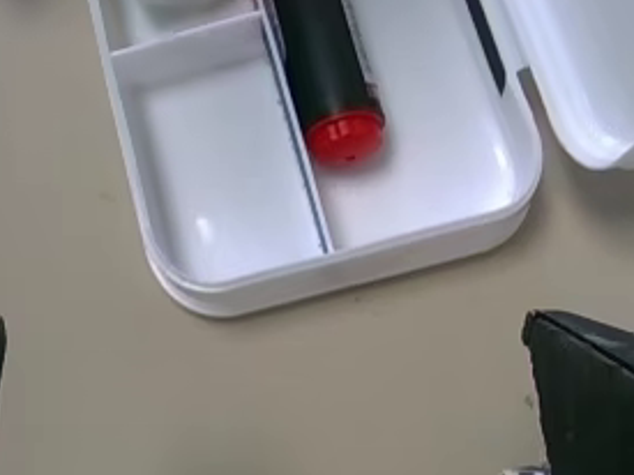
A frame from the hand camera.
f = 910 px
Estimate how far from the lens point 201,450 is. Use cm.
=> The depth is 19.2cm.
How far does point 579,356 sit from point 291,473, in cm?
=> Around 9.4cm.
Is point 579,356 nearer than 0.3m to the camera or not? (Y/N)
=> Y.
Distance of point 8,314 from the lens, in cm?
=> Estimated at 20.3cm.
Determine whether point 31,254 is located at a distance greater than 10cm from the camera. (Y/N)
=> Y.
